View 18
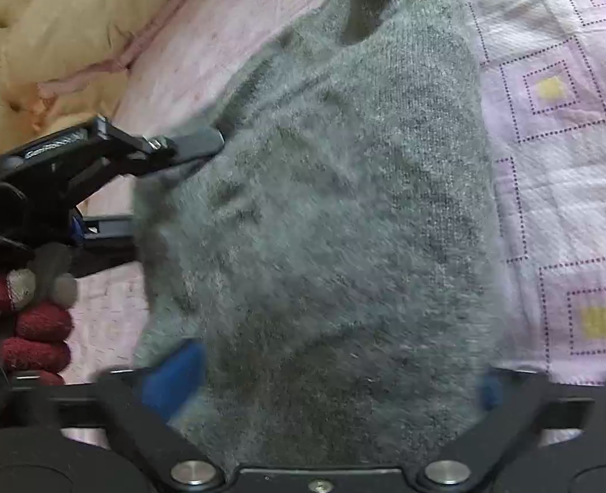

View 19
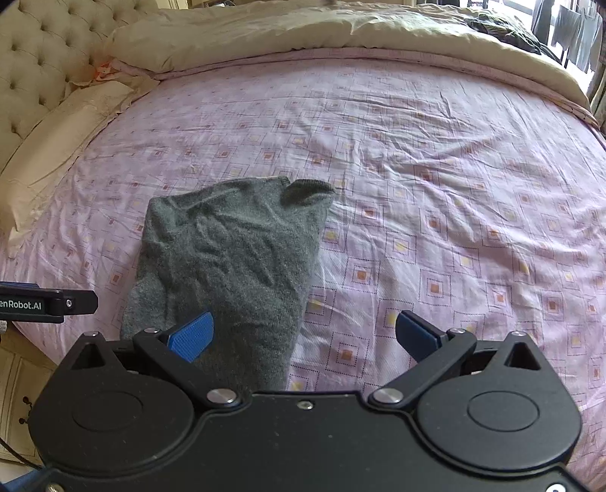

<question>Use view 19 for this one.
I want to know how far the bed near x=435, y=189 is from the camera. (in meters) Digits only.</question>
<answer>0.345</answer>
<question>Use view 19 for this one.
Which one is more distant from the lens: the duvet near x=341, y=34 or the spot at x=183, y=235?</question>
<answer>duvet near x=341, y=34</answer>
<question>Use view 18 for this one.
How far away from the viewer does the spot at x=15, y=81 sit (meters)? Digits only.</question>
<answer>0.741</answer>
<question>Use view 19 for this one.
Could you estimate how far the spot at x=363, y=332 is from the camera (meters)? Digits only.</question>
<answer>0.258</answer>
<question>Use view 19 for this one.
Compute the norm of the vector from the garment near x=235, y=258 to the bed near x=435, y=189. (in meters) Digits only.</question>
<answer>0.267</answer>
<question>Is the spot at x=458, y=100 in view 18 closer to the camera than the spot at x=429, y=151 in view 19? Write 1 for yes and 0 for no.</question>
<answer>1</answer>
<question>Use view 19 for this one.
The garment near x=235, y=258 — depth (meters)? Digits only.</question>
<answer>0.270</answer>
